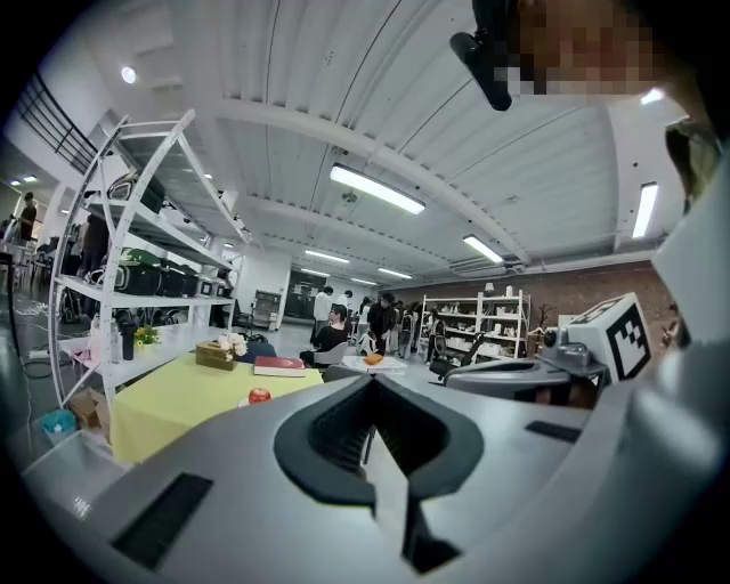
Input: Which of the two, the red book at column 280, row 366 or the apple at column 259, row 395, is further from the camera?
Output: The red book
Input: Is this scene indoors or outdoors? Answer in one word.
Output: Indoors
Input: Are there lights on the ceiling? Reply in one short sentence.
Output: Yes, there are several lights on the ceiling.
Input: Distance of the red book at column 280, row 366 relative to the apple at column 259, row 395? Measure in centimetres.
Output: 36 cm
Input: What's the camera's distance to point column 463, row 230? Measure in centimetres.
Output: 282 cm
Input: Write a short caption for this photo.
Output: Gripper's fisheye view of a busy workshop
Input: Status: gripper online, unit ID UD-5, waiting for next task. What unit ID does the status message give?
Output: UD-5
